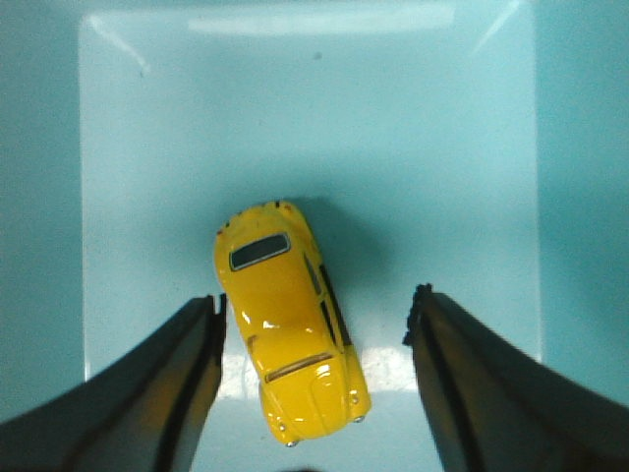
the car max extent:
10 centimeters
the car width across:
4 centimeters
